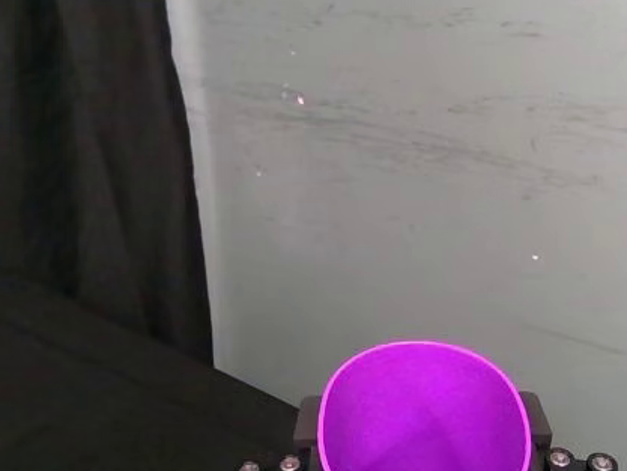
further back: the point at (181, 340) or the point at (445, 5):
the point at (181, 340)
further back: the point at (56, 200) or the point at (593, 106):
the point at (56, 200)
further back: the point at (188, 100) or the point at (519, 232):
the point at (188, 100)
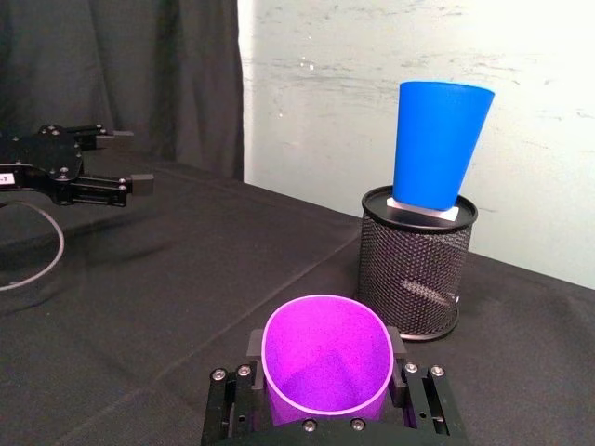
further back: the point at (471, 177) or the point at (554, 380):
the point at (471, 177)
further back: the point at (290, 322) or the point at (414, 205):
the point at (414, 205)
further back: the point at (83, 25) or the point at (153, 396):
the point at (83, 25)
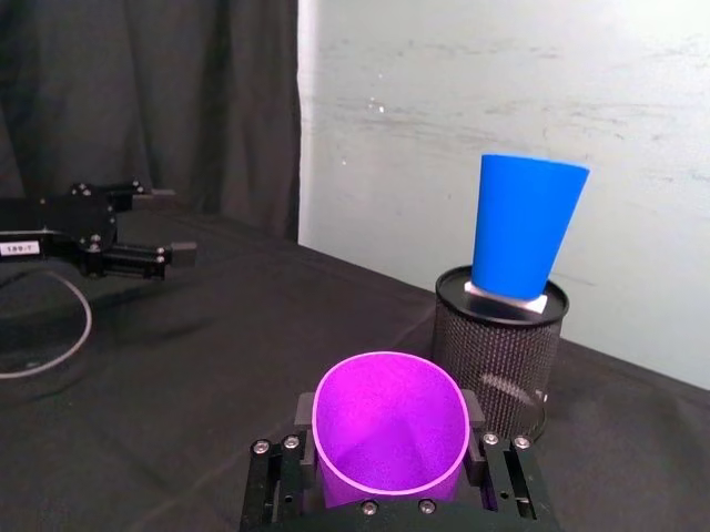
further back: the point at (130, 398) or the point at (204, 182):
the point at (204, 182)
further back: the point at (312, 112) or the point at (190, 461):
the point at (312, 112)
